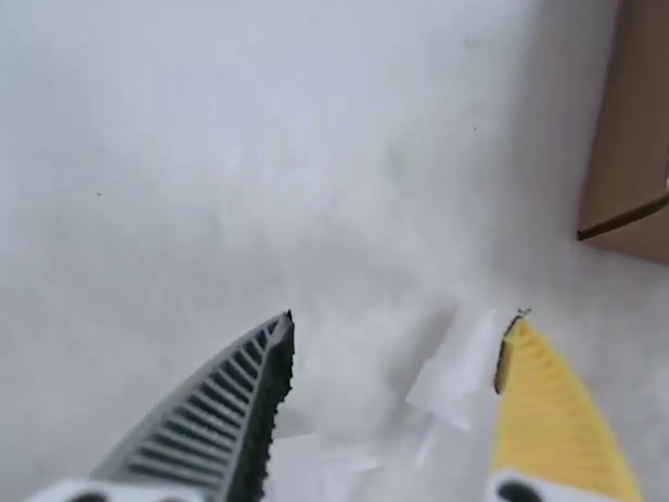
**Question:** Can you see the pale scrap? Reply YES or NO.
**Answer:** YES

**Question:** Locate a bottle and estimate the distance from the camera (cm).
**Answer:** This photo doesn't show any bottle.

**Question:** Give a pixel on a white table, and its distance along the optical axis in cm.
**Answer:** (202, 123), 20.7 cm

